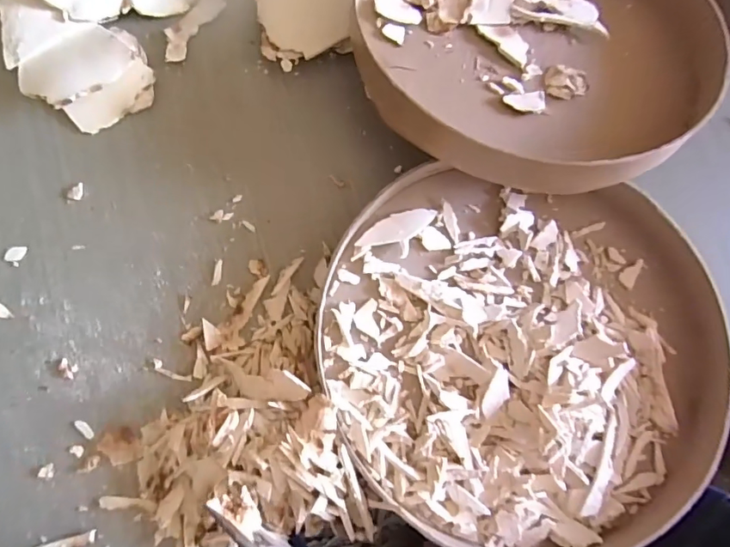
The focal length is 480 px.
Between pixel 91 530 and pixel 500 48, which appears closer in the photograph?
pixel 91 530

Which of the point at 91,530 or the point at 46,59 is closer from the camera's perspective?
the point at 91,530

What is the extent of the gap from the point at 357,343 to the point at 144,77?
0.974ft

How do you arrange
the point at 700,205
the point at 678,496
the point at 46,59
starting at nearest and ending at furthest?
the point at 678,496 < the point at 46,59 < the point at 700,205

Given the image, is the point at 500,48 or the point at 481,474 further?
the point at 500,48

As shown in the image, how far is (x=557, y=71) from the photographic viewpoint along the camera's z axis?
411 millimetres

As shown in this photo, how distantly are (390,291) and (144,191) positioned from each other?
232 mm

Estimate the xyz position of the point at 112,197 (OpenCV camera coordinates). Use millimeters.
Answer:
(-221, -66, 403)

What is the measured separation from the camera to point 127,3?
0.423 m

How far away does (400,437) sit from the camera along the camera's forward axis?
1.210 feet

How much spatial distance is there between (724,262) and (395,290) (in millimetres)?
303

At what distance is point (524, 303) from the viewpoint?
15.92 inches

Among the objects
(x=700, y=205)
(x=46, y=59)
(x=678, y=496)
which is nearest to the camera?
(x=678, y=496)

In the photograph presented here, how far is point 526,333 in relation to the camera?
38.6cm

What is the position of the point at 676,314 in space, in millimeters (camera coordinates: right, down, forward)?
(251, 32, 409)

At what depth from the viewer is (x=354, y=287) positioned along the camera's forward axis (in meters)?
0.395

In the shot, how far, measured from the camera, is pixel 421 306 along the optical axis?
1.296ft

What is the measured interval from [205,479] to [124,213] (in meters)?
0.229

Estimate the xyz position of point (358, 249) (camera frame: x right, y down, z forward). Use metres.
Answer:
(-0.007, -0.021, 0.399)

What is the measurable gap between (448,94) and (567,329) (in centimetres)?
21.0

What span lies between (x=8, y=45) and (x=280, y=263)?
1.028 feet

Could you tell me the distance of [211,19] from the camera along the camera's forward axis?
43.8cm

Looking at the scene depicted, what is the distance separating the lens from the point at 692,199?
0.467 metres
